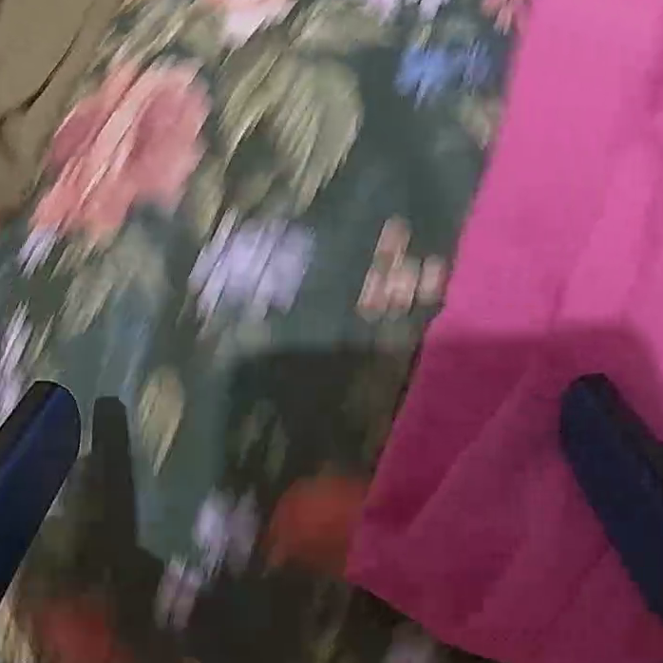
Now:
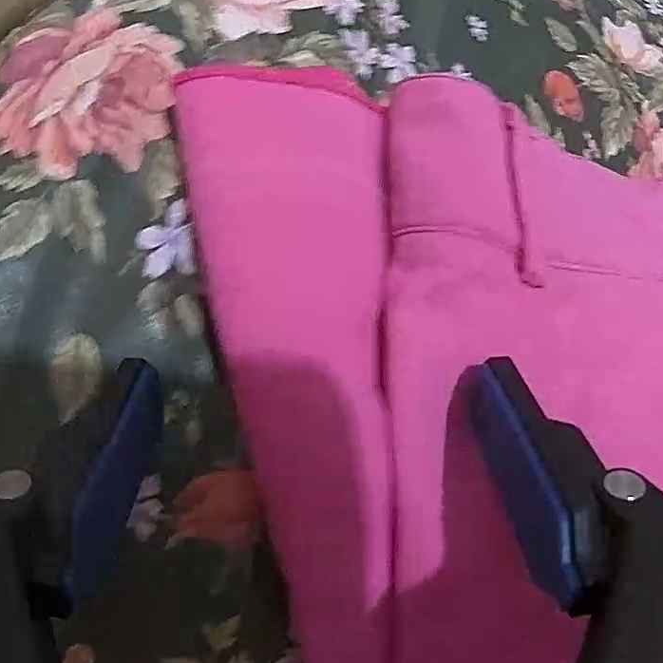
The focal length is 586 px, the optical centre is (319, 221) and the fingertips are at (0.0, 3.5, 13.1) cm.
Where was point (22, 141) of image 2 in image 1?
[78, 213]
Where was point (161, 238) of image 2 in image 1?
[214, 259]
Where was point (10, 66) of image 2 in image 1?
[59, 150]
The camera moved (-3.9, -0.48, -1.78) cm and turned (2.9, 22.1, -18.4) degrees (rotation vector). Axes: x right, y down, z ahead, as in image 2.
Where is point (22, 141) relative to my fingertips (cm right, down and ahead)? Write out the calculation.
Same point in image 1: (78, 213)
Lens distortion: large, but it has little effect on this depth
Corrected for the turn = (78, 213) rotated by (-2.9, -22.1, 18.4) degrees = (-233, 104)
Disparity in x = -233 - 22 = -255 px
Pixels from centre = -233 - 319 = -552 px
Depth = (focal length · move right - pixels from centre · move ahead) / disparity = (586 · (-3.9) - (-552) · (-1.78)) / (-255) = (-2285.4 - 982.56) / (-255) = -3267.96 / (-255) = 12.8 cm
Right of the camera ≈ -7.2 cm
Down from the camera ≈ -2.0 cm
Offset = (right, down, depth) - fingertips = (-7.2, -2.0, 12.8) - (0.0, 3.5, 13.1) = (-7.2, -5.5, -0.3) cm
Between the fingers? no
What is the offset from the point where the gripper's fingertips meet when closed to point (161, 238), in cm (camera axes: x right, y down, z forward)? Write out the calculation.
Same point in image 1: (214, 259)
Lens distortion: small
Corrected for the turn = (214, 259) rotated by (-2.9, -22.1, 18.4) degrees = (-61, 216)
Disparity in x = -61 - 161 = -222 px
Pixels from centre = -61 - 319 = -380 px
Depth = (focal length · move right - pixels from centre · move ahead) / disparity = (586 · (-3.9) - (-380) · (-1.78)) / (-222) = (-2285.4 - 676.4) / (-222) = -2961.8 / (-222) = 13.3 cm
Right of the camera = (x - centre x) · depth / focal length = (161 - 319) · 13.3 / 586 = -3.6 cm
Down from the camera = (y - centre y) · depth / focal length = (238 - 221) · 13.3 / 586 = 0.4 cm
Offset = (right, down, depth) - fingertips = (-3.6, 0.4, 13.3) - (0.0, 3.5, 13.1) = (-3.6, -3.1, 0.2) cm
Between the fingers? no
